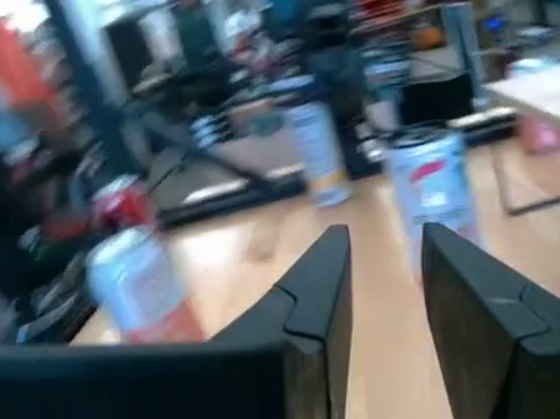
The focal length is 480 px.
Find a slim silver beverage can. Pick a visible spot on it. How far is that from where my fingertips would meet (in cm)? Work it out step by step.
Where the fingertips would meet: pixel (385, 254), depth ≈ 10.9 cm
Slim silver beverage can: pixel (306, 116), depth ≈ 64.2 cm
Forward = object depth - fingertip depth = 64.2 - 10.9 = 53.3 cm
Right of the fingertips ≈ -5.5 cm
Down from the fingertips ≈ -9.5 cm
Straight-line distance = sqrt(forward^2 + right^2 + down^2) = sqrt(53.3^2 + (-5.5)^2 + (-9.5)^2) = 54.4 cm
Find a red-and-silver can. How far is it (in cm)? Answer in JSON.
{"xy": [124, 205], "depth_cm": 61.2}
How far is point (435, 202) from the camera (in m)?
0.333
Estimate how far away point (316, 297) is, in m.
0.071
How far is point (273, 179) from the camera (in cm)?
79.1
